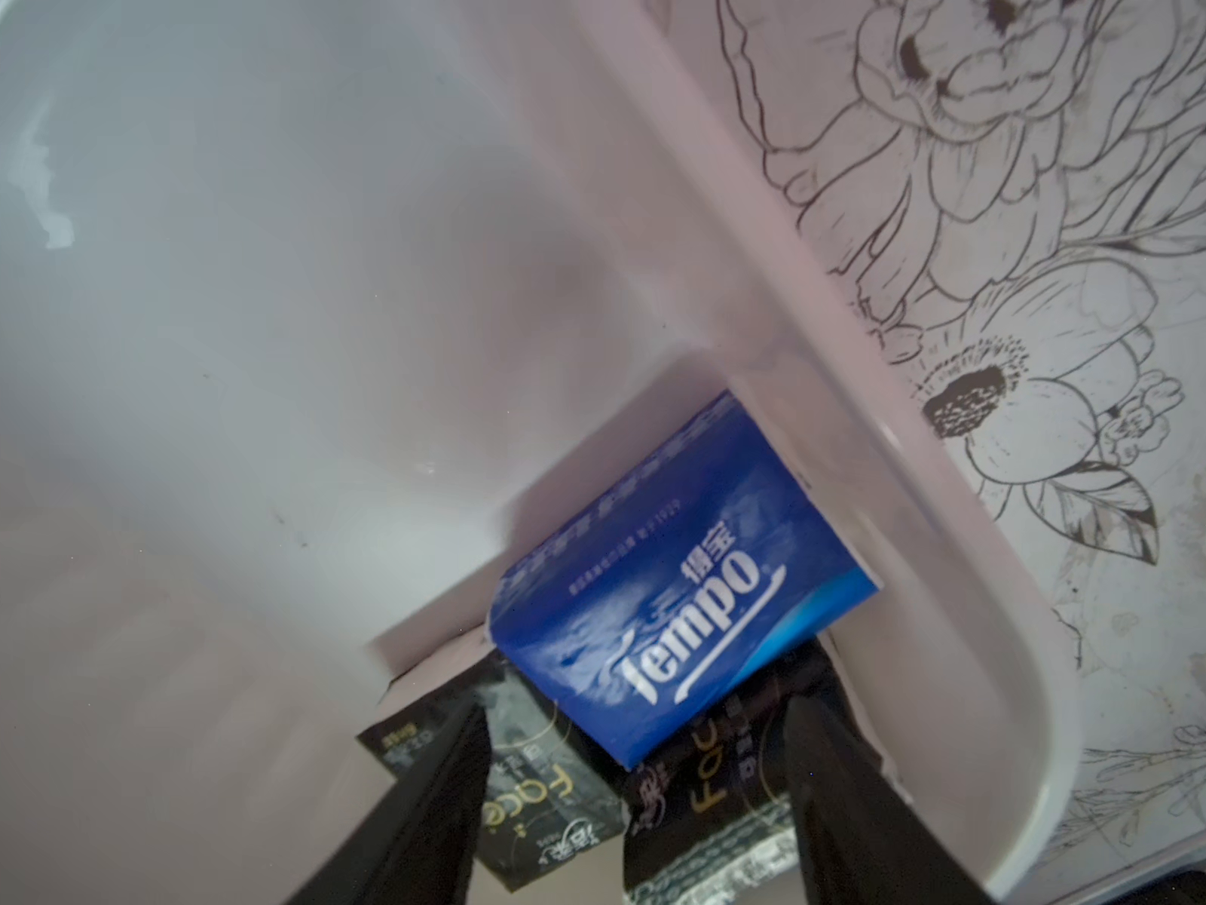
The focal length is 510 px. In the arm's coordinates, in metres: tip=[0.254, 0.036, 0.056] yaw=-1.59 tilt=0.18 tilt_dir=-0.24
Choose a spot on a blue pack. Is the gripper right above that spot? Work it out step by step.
Blue pack: pixel (699, 570)
Spot straight below the gripper: (638, 663)
Error right in the picture ≈ 0.013 m
Error up in the picture ≈ 0.020 m
Picture right, in the arm's axes = (cos(yaw), sin(yaw)) = (cos(-1.59), sin(-1.59)) = (-0.019, -1.000)
Picture up, in the arm's axes = (-sin(yaw), cos(yaw)) = (1.000, -0.019)
Move = error right · picture right + error up · picture up = 0.013 · (-0.019, -1.000) + 0.020 · (1.000, -0.019) = (0.020, -0.013) m
Target = tip + move = (0.254, 0.036) + (0.020, -0.013) = (0.274, 0.023) m
Length of the move = √(0.020² + (-0.013)²) = 0.024 m
Lined up (within 0.02 m)? 0.024 ≥ 0.02, so no
